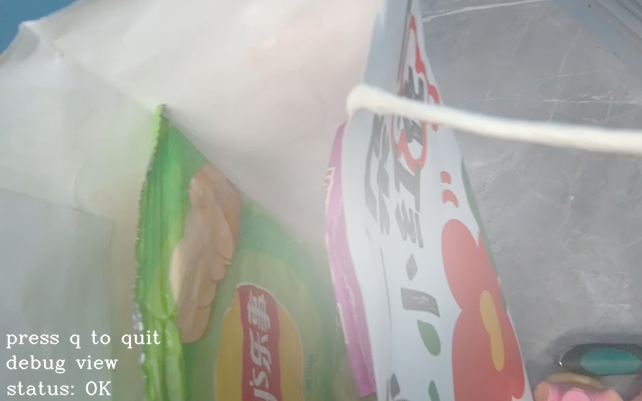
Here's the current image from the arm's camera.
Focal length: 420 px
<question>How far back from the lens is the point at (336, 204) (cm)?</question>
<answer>9.0 cm</answer>
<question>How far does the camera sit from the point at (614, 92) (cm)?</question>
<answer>29.2 cm</answer>
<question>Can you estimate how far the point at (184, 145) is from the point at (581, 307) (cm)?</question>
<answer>26.6 cm</answer>
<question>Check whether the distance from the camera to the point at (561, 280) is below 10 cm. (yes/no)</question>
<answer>No</answer>
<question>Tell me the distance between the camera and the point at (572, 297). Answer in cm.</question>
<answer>26.9 cm</answer>
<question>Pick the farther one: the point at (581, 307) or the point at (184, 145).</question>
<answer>The point at (581, 307)</answer>
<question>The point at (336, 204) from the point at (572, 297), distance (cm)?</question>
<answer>25.6 cm</answer>
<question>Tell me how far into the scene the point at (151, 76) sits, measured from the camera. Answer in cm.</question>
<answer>14.7 cm</answer>
